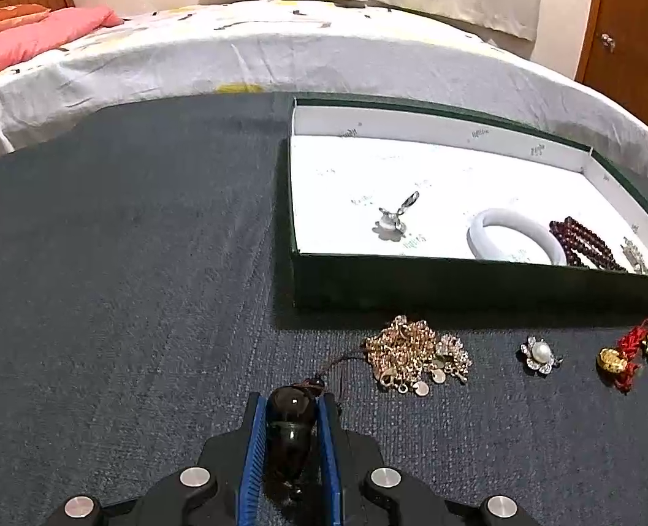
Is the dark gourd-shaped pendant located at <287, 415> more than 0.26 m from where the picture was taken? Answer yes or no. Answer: No
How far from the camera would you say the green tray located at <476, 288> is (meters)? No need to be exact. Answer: 0.17 m
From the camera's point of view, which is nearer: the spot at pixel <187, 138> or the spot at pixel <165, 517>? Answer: The spot at pixel <165, 517>
